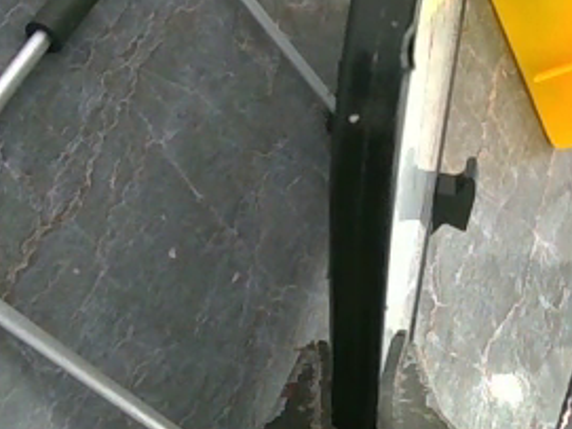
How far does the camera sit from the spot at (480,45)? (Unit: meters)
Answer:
around 0.45 meters
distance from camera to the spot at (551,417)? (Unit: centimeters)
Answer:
around 42 centimeters
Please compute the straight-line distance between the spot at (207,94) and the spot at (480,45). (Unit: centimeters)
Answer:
around 22 centimeters
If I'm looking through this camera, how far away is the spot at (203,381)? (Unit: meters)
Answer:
around 0.25 meters
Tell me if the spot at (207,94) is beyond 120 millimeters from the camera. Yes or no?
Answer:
yes
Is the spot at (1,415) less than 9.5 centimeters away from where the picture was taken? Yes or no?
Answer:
no
